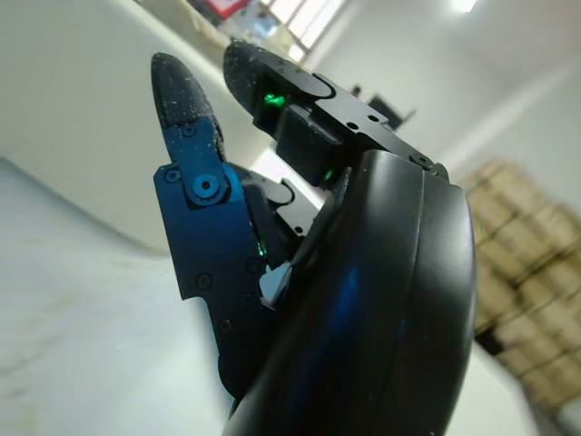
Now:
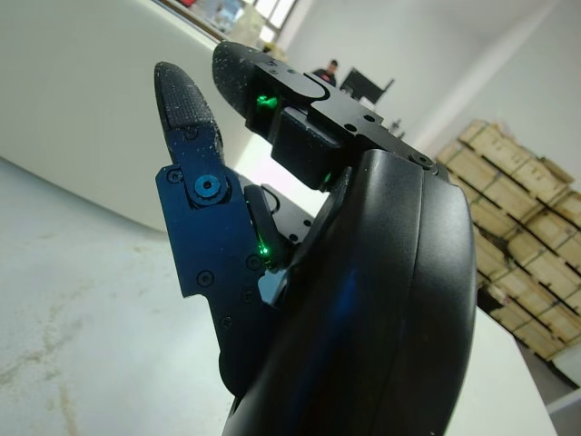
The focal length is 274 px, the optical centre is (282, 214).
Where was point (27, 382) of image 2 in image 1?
out of view
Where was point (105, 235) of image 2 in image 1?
[59, 278]
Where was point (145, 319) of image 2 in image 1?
[68, 387]
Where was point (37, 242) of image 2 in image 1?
out of view
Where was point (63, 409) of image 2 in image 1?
out of view
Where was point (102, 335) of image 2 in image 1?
[17, 399]
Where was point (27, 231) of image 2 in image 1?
out of view
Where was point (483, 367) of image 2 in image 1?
out of view
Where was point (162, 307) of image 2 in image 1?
[91, 374]
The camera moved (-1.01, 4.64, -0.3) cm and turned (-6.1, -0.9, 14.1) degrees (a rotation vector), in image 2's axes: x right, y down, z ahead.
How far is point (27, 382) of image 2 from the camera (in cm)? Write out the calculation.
In image 1: out of view, so can't triangulate
Depth by eye ≈ 12.5 cm
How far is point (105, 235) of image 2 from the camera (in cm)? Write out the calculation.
In image 1: (59, 278)
Lens distortion: small
Without the rotation = (59, 278) rotated by (6.1, 0.9, -14.1) degrees = (90, 297)
Disparity in y = 297 - 235 = 62 px
Pixels from centre = 297 - 214 = 83 px
Depth = (focal length · move down - pixels from centre · move ahead) / disparity = (274 · 4.64 - 83 · (-0.3)) / 62 = (1271.36 - (-24.9)) / 62 = 1296.26 / 62 = 20.9 cm
